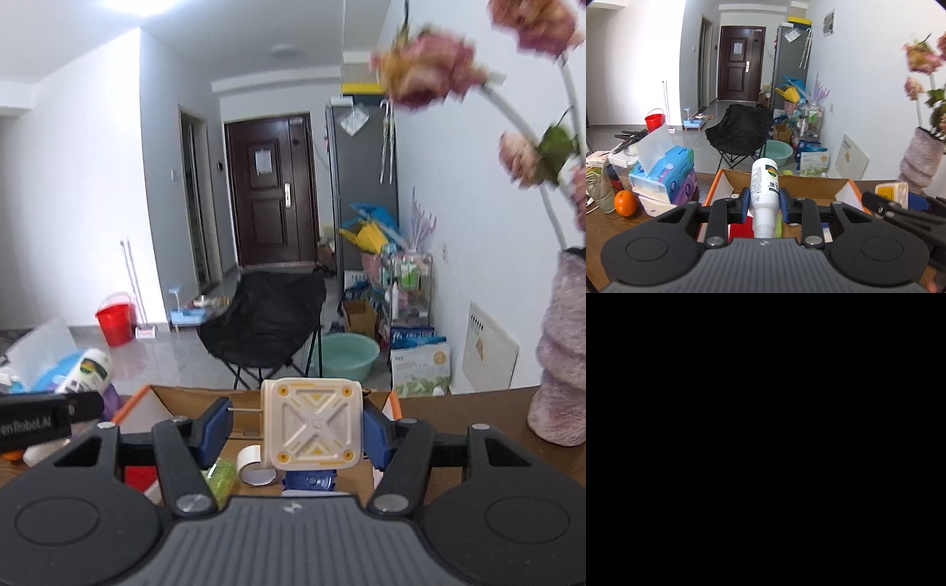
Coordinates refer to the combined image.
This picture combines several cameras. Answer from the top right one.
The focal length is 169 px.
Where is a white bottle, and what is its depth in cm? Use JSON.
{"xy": [765, 191], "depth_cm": 13.0}
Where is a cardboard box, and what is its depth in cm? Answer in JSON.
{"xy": [812, 183], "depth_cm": 40.7}
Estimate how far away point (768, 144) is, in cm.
204.7
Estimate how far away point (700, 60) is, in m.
2.986
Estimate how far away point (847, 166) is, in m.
1.285
